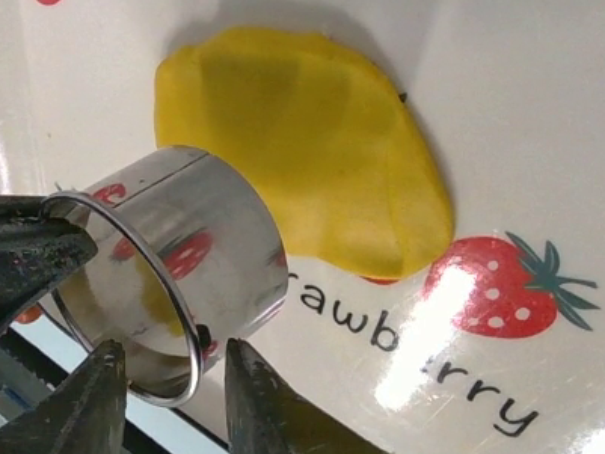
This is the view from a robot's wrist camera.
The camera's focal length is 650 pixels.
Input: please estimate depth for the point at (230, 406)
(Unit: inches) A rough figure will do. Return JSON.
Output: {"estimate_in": 5}
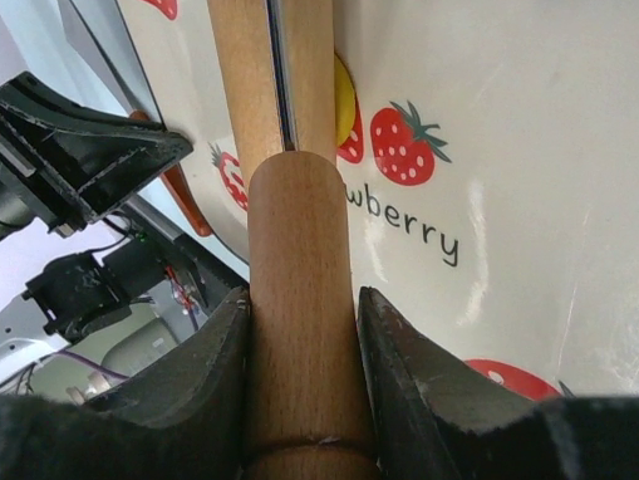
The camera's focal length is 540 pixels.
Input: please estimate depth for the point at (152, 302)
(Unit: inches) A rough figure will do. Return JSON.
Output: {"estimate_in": 39}
